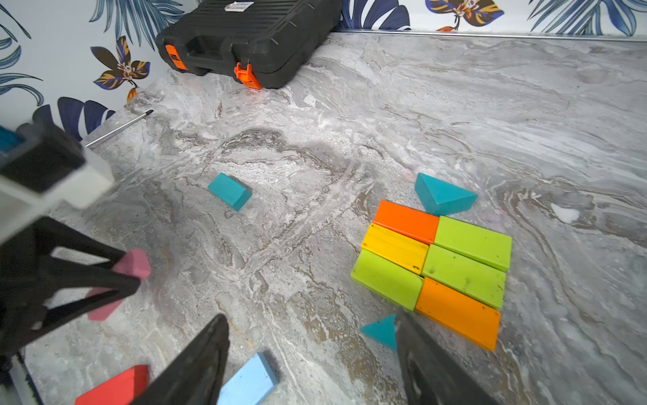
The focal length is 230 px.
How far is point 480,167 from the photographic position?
27.0cm

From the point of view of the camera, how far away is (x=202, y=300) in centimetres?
25.1

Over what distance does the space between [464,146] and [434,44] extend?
25.0 cm

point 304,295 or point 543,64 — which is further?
point 543,64

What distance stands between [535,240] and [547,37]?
1.277ft

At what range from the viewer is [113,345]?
244 mm

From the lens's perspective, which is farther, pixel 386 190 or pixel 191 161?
pixel 191 161

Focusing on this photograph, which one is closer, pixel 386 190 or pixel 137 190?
pixel 386 190

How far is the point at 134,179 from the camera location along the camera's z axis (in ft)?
1.279

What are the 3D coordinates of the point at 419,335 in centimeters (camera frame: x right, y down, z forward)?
(3.6, 4.4, 7.7)

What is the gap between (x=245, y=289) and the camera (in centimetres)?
24.8

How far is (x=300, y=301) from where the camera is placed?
0.757 feet

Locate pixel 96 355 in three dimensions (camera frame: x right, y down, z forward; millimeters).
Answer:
(-233, 158, 243)

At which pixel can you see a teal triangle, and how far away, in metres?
(441, 196), 0.231 metres

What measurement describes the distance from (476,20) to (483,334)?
51.6cm

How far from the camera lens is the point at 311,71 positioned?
46.2 cm

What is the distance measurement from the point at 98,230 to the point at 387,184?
1.394ft

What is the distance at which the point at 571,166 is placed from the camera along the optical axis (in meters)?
0.249
